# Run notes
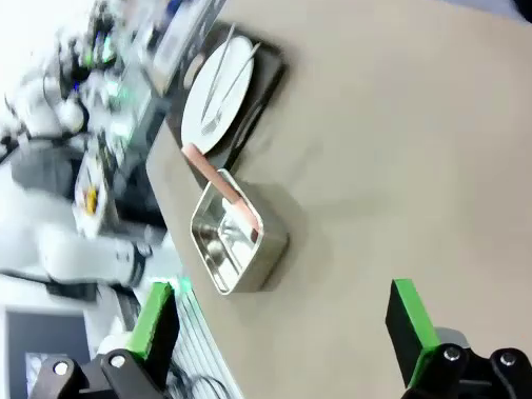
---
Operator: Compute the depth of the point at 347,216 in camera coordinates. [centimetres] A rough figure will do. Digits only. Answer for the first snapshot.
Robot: 44
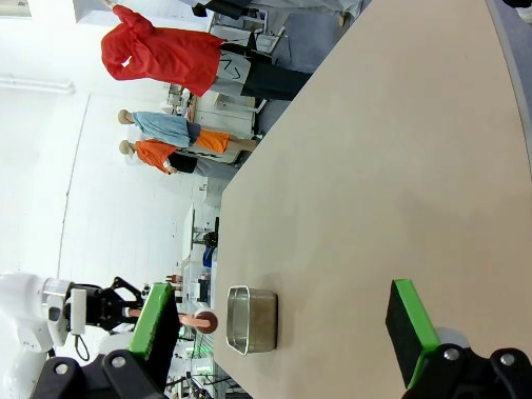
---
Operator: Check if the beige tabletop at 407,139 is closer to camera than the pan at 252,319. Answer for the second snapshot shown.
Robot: Yes
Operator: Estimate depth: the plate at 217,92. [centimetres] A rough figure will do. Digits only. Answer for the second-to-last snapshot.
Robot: 77
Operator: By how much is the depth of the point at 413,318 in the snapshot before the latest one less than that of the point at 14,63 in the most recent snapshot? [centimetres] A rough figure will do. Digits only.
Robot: 424
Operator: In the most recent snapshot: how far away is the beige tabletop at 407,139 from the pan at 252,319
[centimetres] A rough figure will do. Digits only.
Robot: 42
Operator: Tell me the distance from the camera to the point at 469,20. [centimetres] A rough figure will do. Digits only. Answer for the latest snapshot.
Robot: 27
